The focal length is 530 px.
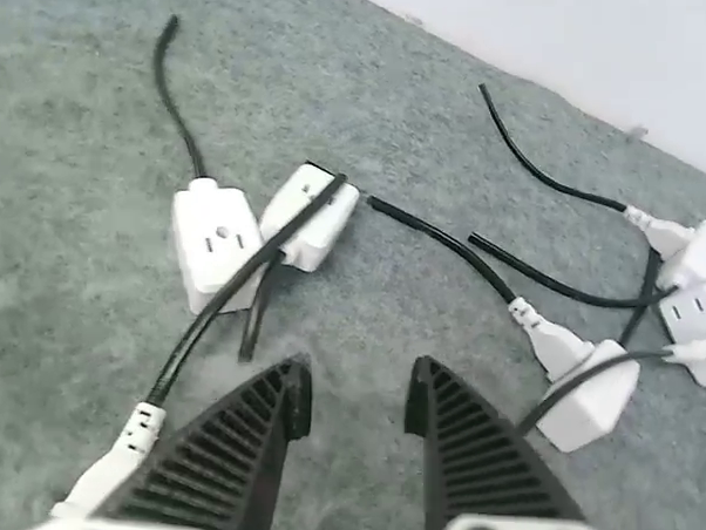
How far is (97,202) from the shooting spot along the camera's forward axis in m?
0.22

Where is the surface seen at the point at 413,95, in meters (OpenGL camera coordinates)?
(0.039, 0.109, -0.342)

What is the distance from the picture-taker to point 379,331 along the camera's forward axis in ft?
0.75

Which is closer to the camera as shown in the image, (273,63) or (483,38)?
(273,63)

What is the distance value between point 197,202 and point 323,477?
11.5cm

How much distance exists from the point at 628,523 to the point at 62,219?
0.844 feet

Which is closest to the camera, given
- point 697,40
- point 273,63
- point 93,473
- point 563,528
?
point 563,528

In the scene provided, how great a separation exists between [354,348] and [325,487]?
0.06m

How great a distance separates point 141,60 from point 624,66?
0.33m

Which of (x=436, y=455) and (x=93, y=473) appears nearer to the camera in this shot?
(x=436, y=455)

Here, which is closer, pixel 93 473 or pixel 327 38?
pixel 93 473

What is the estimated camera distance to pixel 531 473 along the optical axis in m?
0.09

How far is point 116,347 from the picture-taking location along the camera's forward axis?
7.31 inches

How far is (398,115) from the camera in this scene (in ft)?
1.06

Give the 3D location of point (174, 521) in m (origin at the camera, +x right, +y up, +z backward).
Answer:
(-0.026, -0.038, -0.078)

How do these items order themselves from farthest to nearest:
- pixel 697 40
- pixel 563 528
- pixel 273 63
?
1. pixel 697 40
2. pixel 273 63
3. pixel 563 528

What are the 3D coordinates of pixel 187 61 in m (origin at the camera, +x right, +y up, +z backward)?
(-0.088, 0.108, -0.285)

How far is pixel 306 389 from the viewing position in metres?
0.13

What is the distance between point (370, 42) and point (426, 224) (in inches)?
6.22

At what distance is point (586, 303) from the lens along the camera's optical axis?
28.5cm

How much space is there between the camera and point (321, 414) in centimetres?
19.8

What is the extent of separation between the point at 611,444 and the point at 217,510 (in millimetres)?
211

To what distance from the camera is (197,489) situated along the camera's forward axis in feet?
0.28
